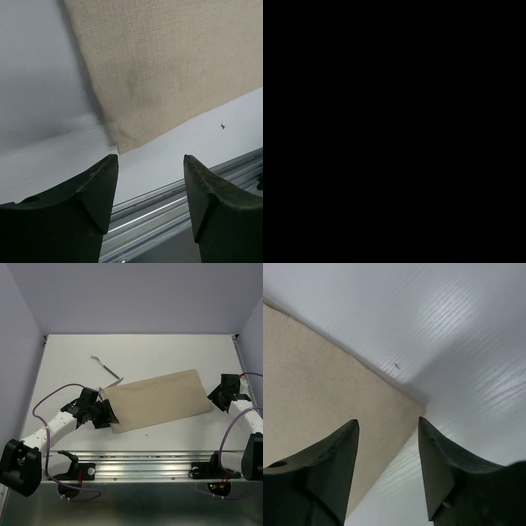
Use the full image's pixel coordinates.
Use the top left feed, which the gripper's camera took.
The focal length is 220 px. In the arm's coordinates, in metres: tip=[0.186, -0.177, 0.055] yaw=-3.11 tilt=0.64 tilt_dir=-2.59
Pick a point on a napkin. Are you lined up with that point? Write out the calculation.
Napkin: at (190, 60)
Where the gripper would land if lowered straight down: (120, 126)
Error right in the image ≈ 0.071 m
Error up in the image ≈ 0.045 m
Image right, in the arm's axes = (cos(yaw), sin(yaw)) = (cos(-3.11), sin(-3.11)) = (-1.000, -0.032)
Image up, in the arm's axes = (-sin(yaw), cos(yaw)) = (0.032, -1.000)
Move = error right · image right + error up · image up = 0.071 · (-1.000, -0.032) + 0.045 · (0.032, -1.000) = (-0.070, -0.047) m
Goal = tip + move = (0.186, -0.177) + (-0.070, -0.047) = (0.116, -0.224) m
Distance to move = √((-0.070)² + (-0.047)²) = 0.084 m
Lined up (within 0.02 m)? 0.084 ≥ 0.02, so no
